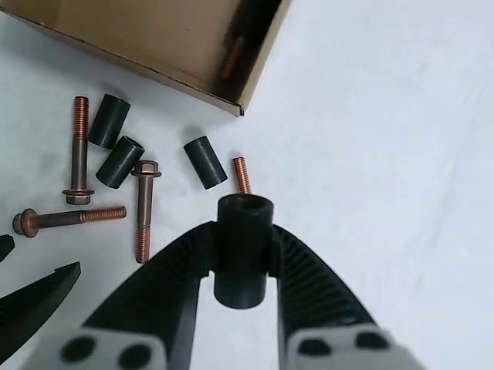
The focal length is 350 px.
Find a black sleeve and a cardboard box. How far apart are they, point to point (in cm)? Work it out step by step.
Black sleeve: at (243, 255), depth ≈ 12.9 cm
Cardboard box: at (146, 42), depth ≈ 23.8 cm
Offset in the image plane ≈ 14.2 cm
Depth offset = 23.8 − 12.9 = 10.9 cm
Straight-line distance = √(offset in the image plane² + depth offset²) = √(14.2² + 10.9²) = 17.9 cm
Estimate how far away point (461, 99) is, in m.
0.25
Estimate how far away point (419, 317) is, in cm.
26.6
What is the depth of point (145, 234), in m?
0.25
